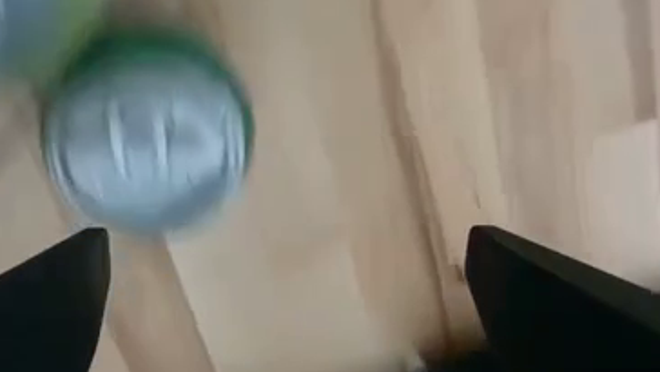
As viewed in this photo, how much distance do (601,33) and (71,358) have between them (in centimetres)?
31.6

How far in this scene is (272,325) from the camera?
335 millimetres

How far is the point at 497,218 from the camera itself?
34.9cm

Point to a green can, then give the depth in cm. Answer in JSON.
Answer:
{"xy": [147, 142], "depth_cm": 15.5}

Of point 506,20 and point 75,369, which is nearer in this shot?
point 75,369

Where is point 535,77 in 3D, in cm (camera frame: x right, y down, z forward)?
(10.6, -5.8, 32.3)

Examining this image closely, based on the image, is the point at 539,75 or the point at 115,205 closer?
the point at 115,205

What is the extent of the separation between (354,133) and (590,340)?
23.0cm

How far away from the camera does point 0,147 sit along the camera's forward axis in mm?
257

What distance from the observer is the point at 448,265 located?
0.35 metres

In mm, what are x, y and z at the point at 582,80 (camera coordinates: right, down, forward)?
(133, -57, 331)

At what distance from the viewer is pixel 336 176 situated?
312 mm

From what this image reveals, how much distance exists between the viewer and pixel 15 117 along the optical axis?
0.25 metres

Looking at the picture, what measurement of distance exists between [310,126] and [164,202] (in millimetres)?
145

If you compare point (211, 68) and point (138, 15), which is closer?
point (211, 68)

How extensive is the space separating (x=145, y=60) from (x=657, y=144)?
31.2 cm

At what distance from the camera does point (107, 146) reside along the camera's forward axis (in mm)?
154

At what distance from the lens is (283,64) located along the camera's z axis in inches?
11.10
